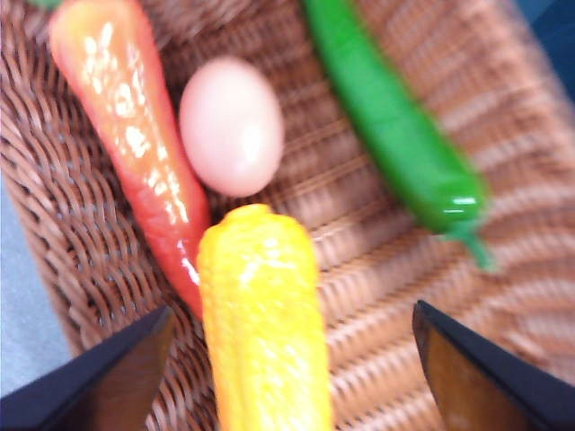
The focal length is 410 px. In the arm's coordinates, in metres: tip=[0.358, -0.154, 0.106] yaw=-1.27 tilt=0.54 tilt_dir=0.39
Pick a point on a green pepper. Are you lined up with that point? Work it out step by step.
Green pepper: pixel (394, 136)
Spot straight below the gripper: (300, 310)
Offset right in the picture ≈ 0.040 m
Offset up in the picture ≈ 0.072 m
Picture right, in the arm's axes = (cos(yaw), sin(yaw)) = (cos(-1.27), sin(-1.27)) = (0.296, -0.955)
Picture up, in the arm's axes = (-sin(yaw), cos(yaw)) = (0.955, 0.296)
Move = offset right × picture right + offset up × picture up = 0.040 × (0.296, -0.955) + 0.072 × (0.955, 0.296) = (0.081, -0.017) m
Goal = tip + move = (0.358, -0.154) + (0.081, -0.017) = (0.439, -0.171) m
Distance to move = √(0.081² + (-0.017)²) = 0.083 m
Lined up (within 0.02 m)? 0.083 ≥ 0.02, so no
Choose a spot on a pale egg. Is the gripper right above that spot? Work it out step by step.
Pale egg: pixel (232, 126)
Spot straight below the gripper: (300, 310)
Offset right in the picture ≈ -0.027 m
Offset up in the picture ≈ 0.073 m
Picture right, in the arm's axes = (cos(yaw), sin(yaw)) = (cos(-1.27), sin(-1.27)) = (0.296, -0.955)
Picture up, in the arm's axes = (-sin(yaw), cos(yaw)) = (0.955, 0.296)
Move = offset right × picture right + offset up × picture up = -0.027 × (0.296, -0.955) + 0.073 × (0.955, 0.296) = (0.062, 0.047) m
Goal = tip + move = (0.358, -0.154) + (0.062, 0.047) = (0.420, -0.107) m
Distance to move = √(0.062² + 0.047²) = 0.078 m
Lined up (within 0.02 m)? 0.078 ≥ 0.02, so no
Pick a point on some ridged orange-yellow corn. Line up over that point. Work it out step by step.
Ridged orange-yellow corn: pixel (261, 323)
Spot straight below the gripper: (300, 310)
Offset right in the picture ≈ -0.014 m
Offset up in the picture ≈ -0.004 m
Picture right, in the arm's axes = (cos(yaw), sin(yaw)) = (cos(-1.27), sin(-1.27)) = (0.296, -0.955)
Picture up, in the arm's axes = (-sin(yaw), cos(yaw)) = (0.955, 0.296)
Move = offset right × picture right + offset up × picture up = -0.014 × (0.296, -0.955) + (-0.004) × (0.955, 0.296) = (-0.008, 0.012) m
Goal = tip + move = (0.358, -0.154) + (-0.008, 0.012) = (0.350, -0.142) m
Distance to move = √((-0.008)² + 0.012²) = 0.014 m
Lined up before the move (within 0.02 m)? 0.014 < 0.02, so yes
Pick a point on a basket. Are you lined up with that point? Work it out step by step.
Basket: pixel (378, 268)
Spot straight below the gripper: (300, 310)
Offset right in the picture ≈ 0.036 m
Offset up in the picture ≈ 0.017 m
Picture right, in the arm's axes = (cos(yaw), sin(yaw)) = (cos(-1.27), sin(-1.27)) = (0.296, -0.955)
Picture up, in the arm's axes = (-sin(yaw), cos(yaw)) = (0.955, 0.296)
Move = offset right × picture right + offset up × picture up = 0.036 × (0.296, -0.955) + 0.017 × (0.955, 0.296) = (0.027, -0.029) m
Goal = tip + move = (0.358, -0.154) + (0.027, -0.029) = (0.385, -0.183) m
Distance to move = √(0.027² + (-0.029)²) = 0.040 m
Lined up (within 0.02 m)? 0.040 ≥ 0.02, so no
